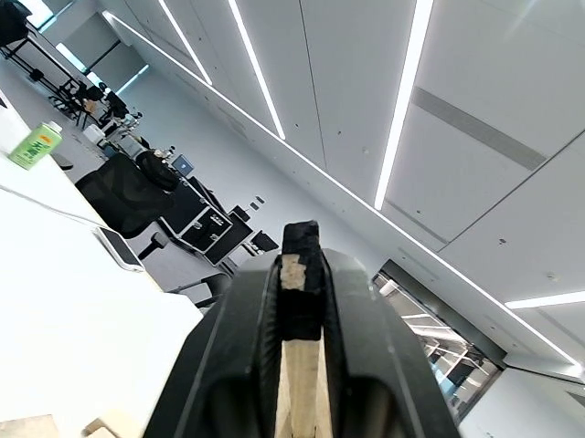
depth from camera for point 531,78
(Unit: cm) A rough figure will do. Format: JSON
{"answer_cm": 152}

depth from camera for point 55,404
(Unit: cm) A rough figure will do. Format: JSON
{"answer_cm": 30}

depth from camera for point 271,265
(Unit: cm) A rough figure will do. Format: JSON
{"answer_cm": 8}

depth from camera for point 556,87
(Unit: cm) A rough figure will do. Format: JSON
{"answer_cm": 147}

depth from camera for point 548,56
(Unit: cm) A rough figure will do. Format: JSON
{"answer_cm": 139}

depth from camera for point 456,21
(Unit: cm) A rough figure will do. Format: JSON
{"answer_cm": 158}

